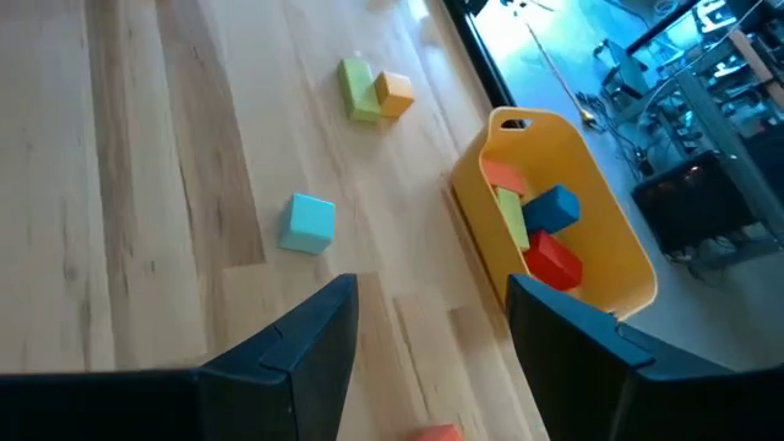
**Are the gripper and the teal block aligned to within 5 centimetres? Format: JSON**
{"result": false}

**How much farther forward along the gripper's pointing direction is the teal block than the fingertips? Answer in centimeters. Format: JSON**
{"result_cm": 14.7}

